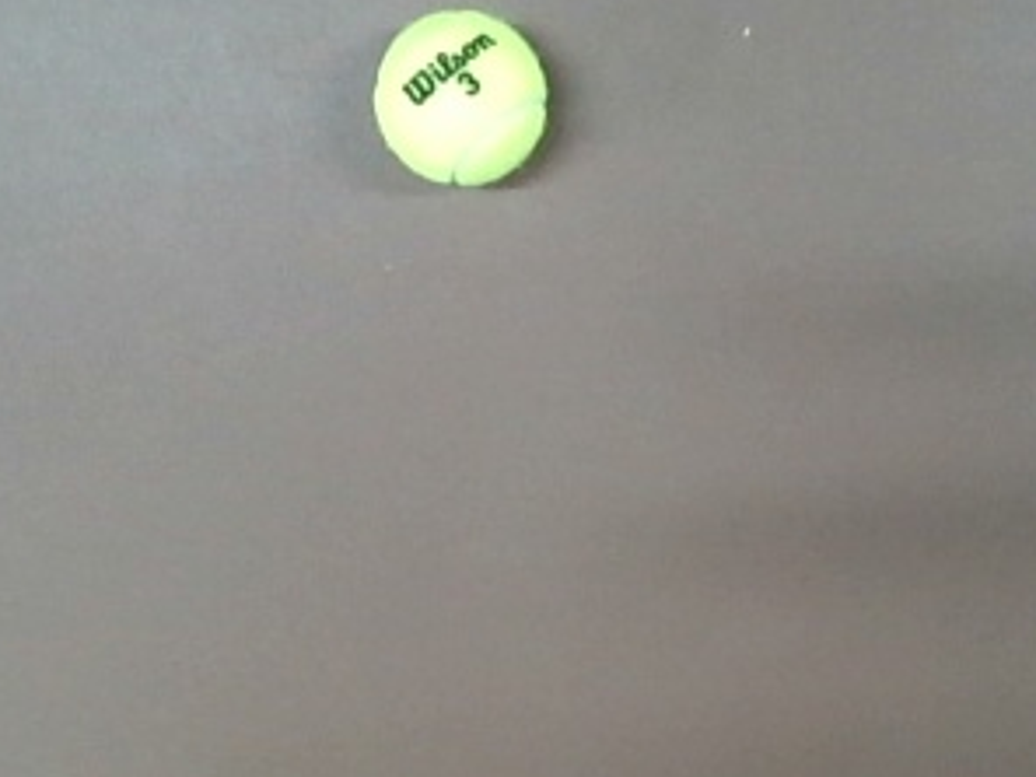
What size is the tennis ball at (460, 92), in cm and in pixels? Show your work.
Actual span ~ 6.5 cm
Edge pixels: (460, 12), (460, 183)
Apparent span = 183 - 12 = 171 px
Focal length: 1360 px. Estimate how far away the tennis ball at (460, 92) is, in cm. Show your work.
Distance from the camera = focal length * actual span / apparent span = 1360 * 6.5 / 171 = 51.7 cm
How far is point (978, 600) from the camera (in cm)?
63.4
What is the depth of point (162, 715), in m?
0.65
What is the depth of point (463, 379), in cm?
60.9
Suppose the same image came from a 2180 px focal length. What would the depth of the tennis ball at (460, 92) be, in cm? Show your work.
Distance from the camera = focal length * actual span / apparent span = 2180 * 6.5 / 171 = 82.9 cm
